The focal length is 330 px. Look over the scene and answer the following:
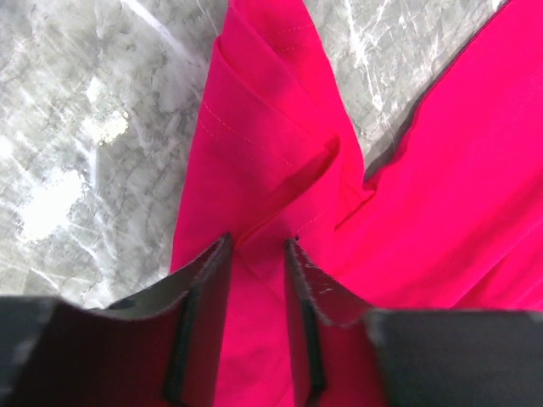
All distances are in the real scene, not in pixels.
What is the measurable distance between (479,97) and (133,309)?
0.609 feet

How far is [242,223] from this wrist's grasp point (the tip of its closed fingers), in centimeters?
1.2

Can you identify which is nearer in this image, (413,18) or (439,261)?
(413,18)

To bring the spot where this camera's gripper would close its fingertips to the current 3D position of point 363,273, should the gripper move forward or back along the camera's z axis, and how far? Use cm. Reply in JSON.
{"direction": "forward", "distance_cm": 2.8}

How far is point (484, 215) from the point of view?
0.629ft

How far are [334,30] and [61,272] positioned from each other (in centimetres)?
15.5

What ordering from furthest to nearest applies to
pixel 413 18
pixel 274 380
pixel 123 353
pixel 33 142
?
pixel 274 380, pixel 413 18, pixel 33 142, pixel 123 353

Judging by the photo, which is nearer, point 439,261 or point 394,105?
point 394,105

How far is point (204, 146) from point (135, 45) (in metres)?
0.044

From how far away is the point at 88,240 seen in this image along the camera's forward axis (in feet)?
0.449

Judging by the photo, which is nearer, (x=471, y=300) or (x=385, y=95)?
(x=385, y=95)

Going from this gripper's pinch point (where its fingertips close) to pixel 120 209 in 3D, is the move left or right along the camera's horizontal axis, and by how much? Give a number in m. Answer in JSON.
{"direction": "left", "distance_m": 0.056}

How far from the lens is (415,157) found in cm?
16.5

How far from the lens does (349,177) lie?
0.156 m

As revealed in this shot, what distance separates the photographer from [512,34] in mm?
165

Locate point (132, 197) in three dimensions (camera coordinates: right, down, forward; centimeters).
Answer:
(-5.7, -0.4, 13.7)

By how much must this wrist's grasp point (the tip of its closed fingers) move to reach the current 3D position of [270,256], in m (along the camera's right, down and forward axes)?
(0.006, 0.006, 0.007)

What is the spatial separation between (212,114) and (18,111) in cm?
6.9

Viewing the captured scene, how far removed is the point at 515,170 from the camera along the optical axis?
0.626 ft

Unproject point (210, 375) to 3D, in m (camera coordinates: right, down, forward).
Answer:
(-0.018, 0.050, 0.098)

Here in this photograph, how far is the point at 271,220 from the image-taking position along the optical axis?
0.486ft

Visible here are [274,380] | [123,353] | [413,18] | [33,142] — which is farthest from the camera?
[274,380]

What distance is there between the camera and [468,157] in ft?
0.576

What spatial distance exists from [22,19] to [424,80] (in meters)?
0.167

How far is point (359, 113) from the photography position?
0.157m

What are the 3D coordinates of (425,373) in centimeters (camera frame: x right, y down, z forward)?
(1.4, 1.5, 3.0)

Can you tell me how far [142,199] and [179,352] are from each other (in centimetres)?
8.7
